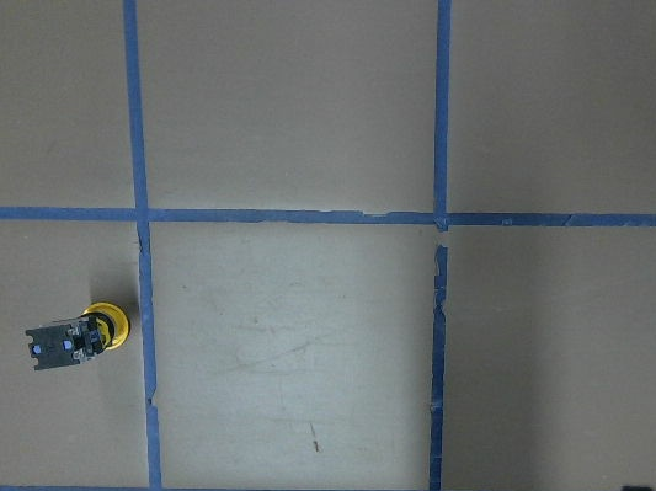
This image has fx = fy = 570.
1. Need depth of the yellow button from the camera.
0.399 meters.
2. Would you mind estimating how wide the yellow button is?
It's about 0.032 meters across.
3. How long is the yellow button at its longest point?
Best guess, 0.081 meters.
